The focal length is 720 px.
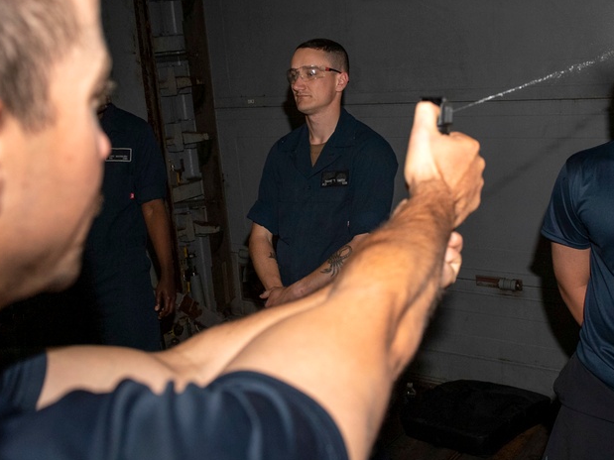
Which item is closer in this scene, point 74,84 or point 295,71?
point 74,84

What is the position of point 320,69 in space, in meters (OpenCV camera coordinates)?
(0.08, -0.85, 3.88)

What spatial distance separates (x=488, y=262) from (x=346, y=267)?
3933mm

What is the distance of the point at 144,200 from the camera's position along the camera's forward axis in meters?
4.62

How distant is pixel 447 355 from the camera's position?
5204mm

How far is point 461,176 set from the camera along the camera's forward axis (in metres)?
1.50

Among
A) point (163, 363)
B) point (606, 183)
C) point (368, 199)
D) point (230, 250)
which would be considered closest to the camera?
point (163, 363)

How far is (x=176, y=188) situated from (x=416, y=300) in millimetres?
4955

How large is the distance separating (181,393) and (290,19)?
4878 mm

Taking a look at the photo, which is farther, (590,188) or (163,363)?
(590,188)

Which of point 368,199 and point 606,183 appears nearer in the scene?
point 606,183

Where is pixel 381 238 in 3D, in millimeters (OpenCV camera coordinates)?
(124, 14, 1195)

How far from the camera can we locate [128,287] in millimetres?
4503

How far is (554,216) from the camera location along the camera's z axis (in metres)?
3.07

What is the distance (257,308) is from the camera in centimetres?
596

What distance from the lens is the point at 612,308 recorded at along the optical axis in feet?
9.19

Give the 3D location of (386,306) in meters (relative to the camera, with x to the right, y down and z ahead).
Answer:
(0.11, 0.11, 1.01)

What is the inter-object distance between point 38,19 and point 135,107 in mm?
4897

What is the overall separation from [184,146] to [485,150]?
2.46 meters

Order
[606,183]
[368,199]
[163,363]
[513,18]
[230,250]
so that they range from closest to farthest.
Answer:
1. [163,363]
2. [606,183]
3. [368,199]
4. [513,18]
5. [230,250]

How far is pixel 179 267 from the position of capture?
6004 millimetres

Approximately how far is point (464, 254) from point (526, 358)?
32.4 inches

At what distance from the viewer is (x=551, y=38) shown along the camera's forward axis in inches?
170
